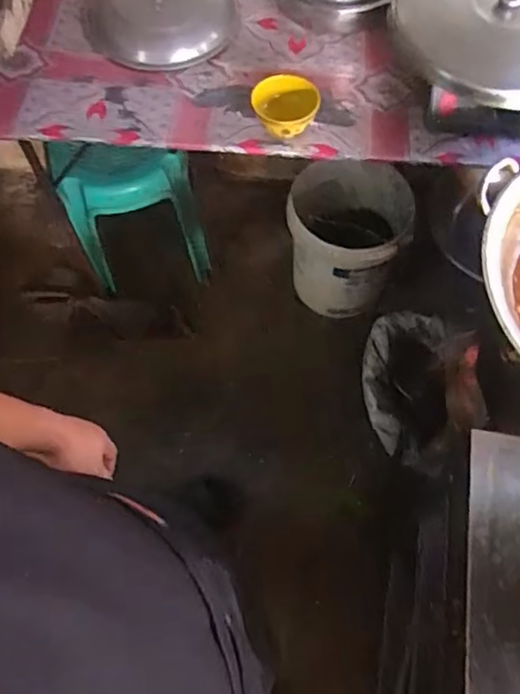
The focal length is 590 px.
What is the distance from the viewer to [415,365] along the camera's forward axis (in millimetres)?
1492

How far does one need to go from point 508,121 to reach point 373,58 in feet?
0.928

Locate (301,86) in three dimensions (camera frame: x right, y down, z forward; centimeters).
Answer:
(7.6, -45.4, 103.2)

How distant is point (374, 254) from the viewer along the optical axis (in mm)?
1402

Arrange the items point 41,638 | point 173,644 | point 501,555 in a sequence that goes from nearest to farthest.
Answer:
point 41,638
point 173,644
point 501,555

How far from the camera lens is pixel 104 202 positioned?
1.391 meters

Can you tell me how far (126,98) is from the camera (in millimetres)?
1084

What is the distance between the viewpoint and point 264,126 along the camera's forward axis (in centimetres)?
101.9

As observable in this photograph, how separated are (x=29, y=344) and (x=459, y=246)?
1.204 metres

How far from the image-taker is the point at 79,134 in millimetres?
1049

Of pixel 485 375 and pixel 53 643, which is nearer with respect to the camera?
pixel 53 643

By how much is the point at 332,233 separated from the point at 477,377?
1.687 feet

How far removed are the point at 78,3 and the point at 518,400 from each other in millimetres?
1141

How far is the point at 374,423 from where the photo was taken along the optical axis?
4.753 feet

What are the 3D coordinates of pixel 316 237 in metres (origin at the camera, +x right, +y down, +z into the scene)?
(0.144, -0.268, 1.450)

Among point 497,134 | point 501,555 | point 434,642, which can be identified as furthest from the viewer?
point 434,642

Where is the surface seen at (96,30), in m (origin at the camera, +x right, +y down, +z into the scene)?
(-0.317, -0.621, 1.187)

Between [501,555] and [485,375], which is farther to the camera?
[485,375]

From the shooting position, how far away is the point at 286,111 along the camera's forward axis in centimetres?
108.1

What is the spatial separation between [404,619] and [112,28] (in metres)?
1.340

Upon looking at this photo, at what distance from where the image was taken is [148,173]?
4.500 ft

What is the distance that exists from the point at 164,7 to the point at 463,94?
25.35 inches

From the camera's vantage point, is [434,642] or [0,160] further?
[0,160]
